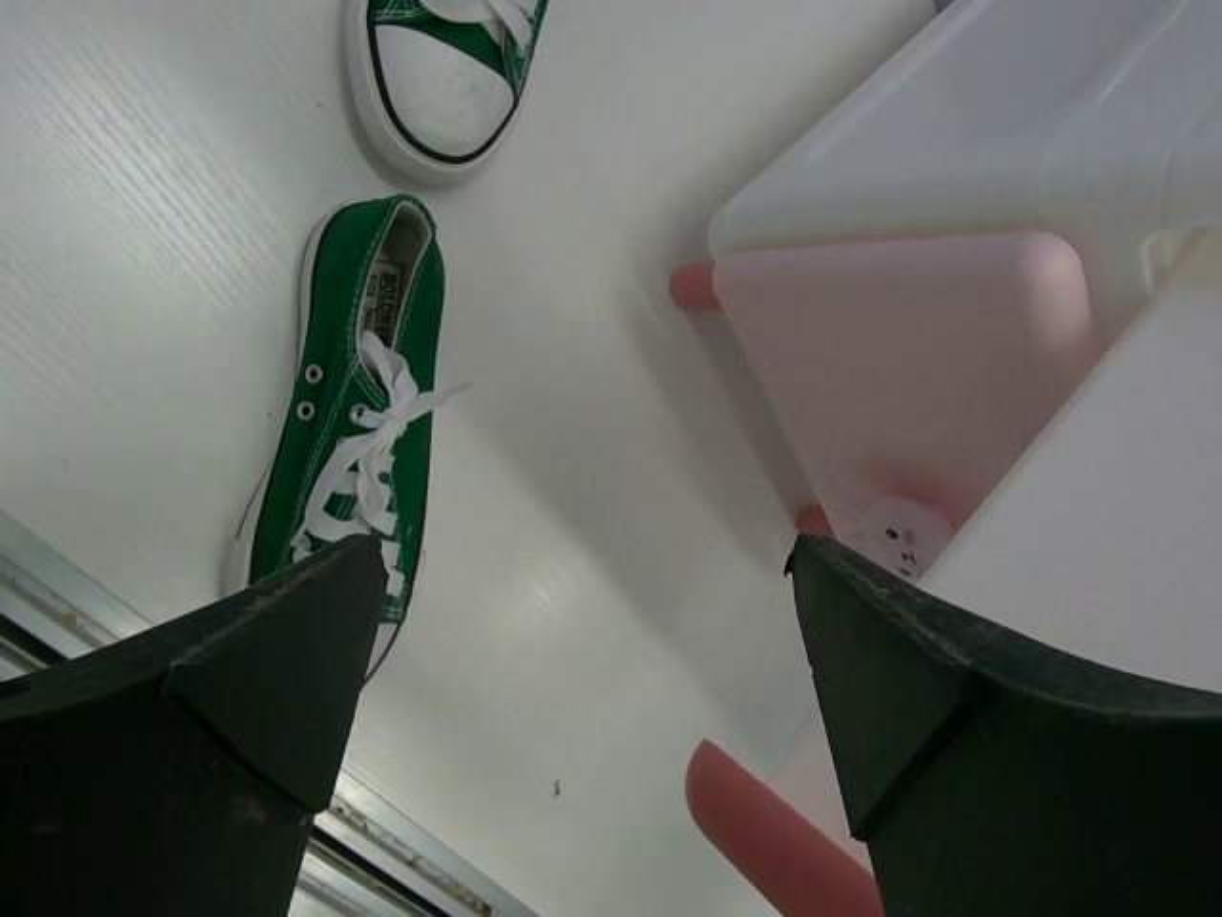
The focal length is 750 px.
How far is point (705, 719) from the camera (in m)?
0.59
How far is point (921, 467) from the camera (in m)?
0.37
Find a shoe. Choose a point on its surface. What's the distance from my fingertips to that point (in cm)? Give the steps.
Where the fingertips would meet: at (587, 550), depth ≈ 14.9 cm
Shoe: at (440, 67), depth ≈ 34.4 cm
Forward = object depth - fingertip depth = 34.4 - 14.9 = 19.5 cm
Right of the fingertips ≈ -7.6 cm
Down from the fingertips ≈ -20.2 cm
Distance = sqrt(forward^2 + right^2 + down^2) = sqrt(19.5^2 + (-7.6)^2 + (-20.2)^2) = 29.1 cm
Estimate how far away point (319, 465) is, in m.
0.33
